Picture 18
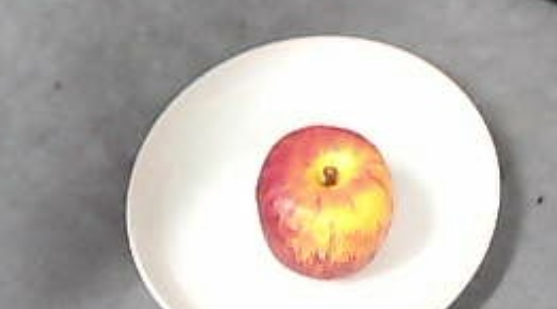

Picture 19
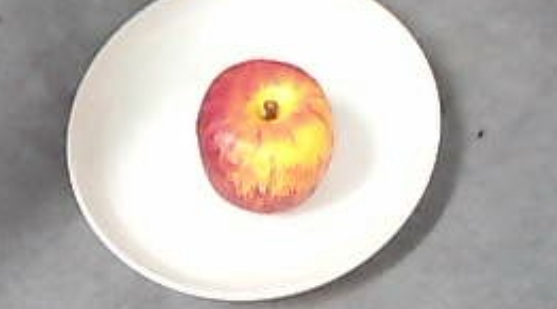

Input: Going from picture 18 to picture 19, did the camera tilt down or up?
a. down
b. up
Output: a
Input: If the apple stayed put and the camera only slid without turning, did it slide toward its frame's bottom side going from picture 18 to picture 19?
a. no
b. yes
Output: b
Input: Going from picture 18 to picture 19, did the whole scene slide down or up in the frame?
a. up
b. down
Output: a
